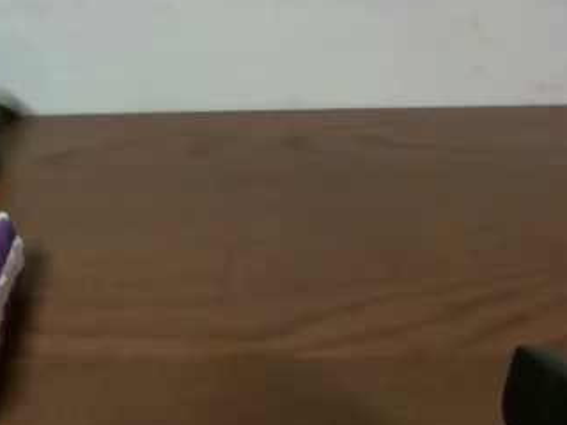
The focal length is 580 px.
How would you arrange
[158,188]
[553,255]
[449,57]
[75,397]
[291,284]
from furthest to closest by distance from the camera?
1. [449,57]
2. [158,188]
3. [553,255]
4. [291,284]
5. [75,397]

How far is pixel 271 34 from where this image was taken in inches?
22.41

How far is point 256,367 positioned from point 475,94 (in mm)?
441

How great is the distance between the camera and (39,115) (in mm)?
576

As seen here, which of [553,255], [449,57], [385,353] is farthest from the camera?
[449,57]

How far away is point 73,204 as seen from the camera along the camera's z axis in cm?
43.7

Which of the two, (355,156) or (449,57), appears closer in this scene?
(355,156)

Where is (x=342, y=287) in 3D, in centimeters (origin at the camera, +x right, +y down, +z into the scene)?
(3.6, 4.8, 37.6)

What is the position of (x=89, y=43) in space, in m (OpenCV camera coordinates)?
(-0.193, -0.168, 0.546)

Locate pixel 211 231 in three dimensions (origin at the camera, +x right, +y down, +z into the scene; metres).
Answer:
(-0.053, 0.013, 0.418)

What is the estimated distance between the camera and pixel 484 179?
1.668 feet

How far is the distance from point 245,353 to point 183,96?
0.345 meters

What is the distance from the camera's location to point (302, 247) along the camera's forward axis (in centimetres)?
41.1

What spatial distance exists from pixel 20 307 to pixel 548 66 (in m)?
0.564

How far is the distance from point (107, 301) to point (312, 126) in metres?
0.309

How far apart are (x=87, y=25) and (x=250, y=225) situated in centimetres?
27.7

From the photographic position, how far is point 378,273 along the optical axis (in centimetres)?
39.1

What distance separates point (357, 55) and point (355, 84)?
30 mm

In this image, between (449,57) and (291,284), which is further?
(449,57)

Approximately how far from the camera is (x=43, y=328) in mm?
323

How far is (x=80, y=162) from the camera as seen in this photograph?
497mm

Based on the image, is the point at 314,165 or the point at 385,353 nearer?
the point at 385,353

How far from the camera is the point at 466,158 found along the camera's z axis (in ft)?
1.781
